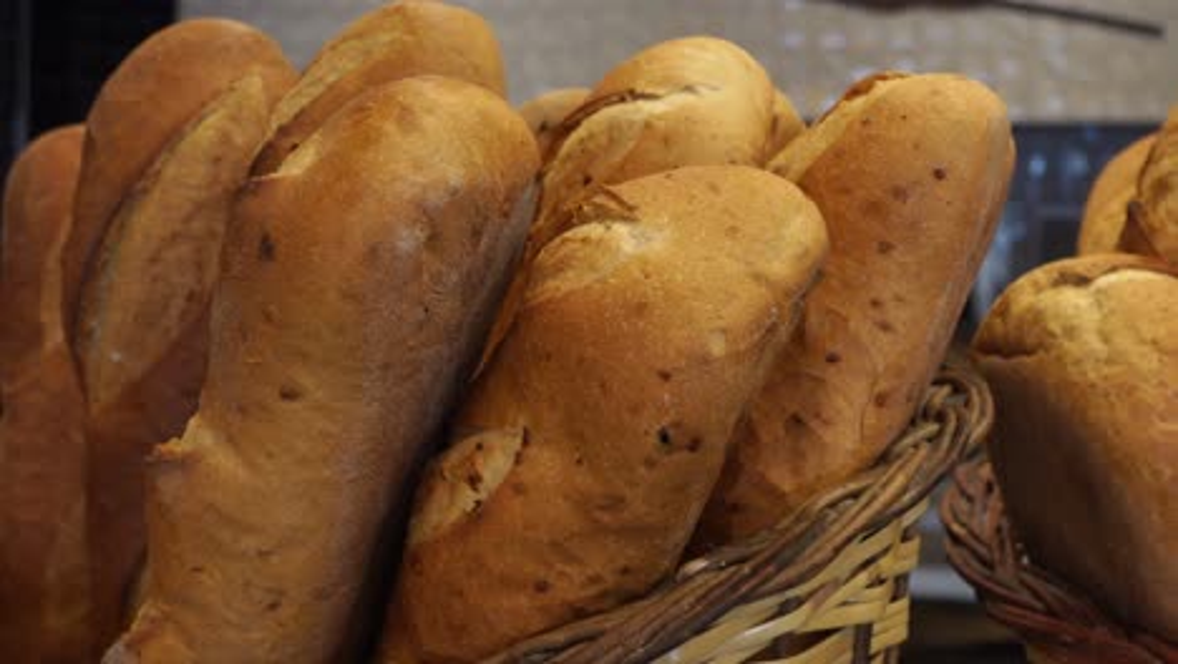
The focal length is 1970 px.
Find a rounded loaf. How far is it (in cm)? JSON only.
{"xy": [872, 285], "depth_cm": 84.5}
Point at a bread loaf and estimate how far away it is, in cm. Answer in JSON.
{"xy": [154, 257], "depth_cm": 94.6}
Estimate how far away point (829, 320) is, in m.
0.85
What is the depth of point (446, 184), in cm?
78.5
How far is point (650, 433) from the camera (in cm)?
76.3
